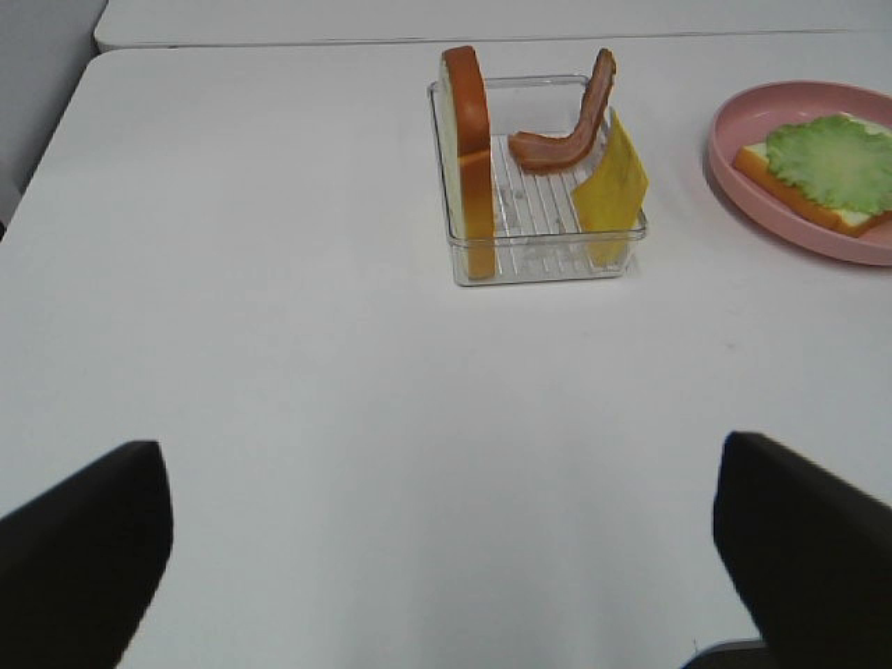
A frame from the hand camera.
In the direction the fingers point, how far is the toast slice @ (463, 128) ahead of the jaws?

Approximately 0.321 metres.

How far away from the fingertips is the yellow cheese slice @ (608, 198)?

Approximately 0.411 metres.

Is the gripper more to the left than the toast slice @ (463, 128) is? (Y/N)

Y.

